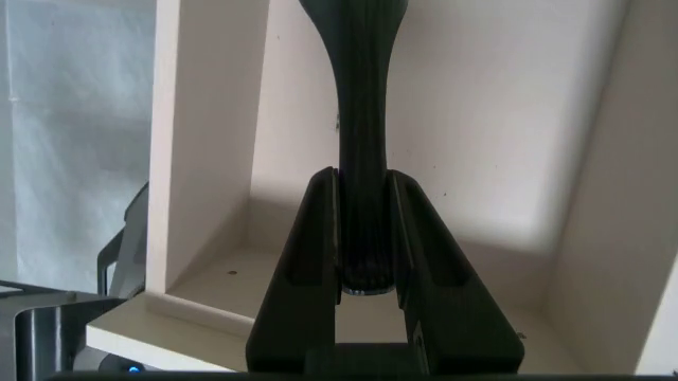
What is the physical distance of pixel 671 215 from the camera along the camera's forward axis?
0.689 ft

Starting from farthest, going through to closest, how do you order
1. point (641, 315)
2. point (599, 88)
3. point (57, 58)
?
point (57, 58) > point (599, 88) > point (641, 315)

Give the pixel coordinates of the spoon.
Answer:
(363, 85)

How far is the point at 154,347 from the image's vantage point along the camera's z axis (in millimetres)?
256

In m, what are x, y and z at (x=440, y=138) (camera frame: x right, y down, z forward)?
(0.108, -0.054, 0.360)

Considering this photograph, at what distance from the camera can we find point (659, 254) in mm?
217

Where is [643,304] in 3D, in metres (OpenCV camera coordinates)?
(0.203, 0.076, 0.225)

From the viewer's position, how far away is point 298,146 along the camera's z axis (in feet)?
1.27

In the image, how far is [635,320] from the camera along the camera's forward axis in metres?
0.23

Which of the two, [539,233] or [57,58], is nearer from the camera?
[539,233]

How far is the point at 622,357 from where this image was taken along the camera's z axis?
23.9 cm

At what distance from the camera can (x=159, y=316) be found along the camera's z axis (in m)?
0.28

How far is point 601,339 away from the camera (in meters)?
0.26

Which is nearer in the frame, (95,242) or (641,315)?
(641,315)

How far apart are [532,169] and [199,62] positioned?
32.5cm

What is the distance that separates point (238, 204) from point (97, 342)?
173 millimetres

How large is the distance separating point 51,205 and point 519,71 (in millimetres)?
1225

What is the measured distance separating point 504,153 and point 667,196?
14.9 cm
